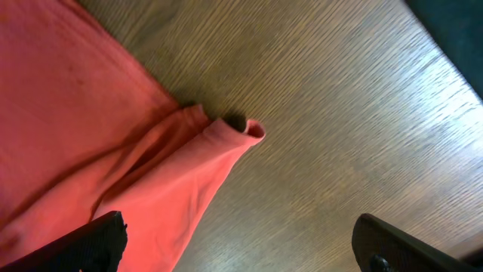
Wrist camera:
From the hand's current position, the T-shirt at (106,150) is to the left.
In the pointing direction, the distance still to close between the jaws and the T-shirt is 12 cm.
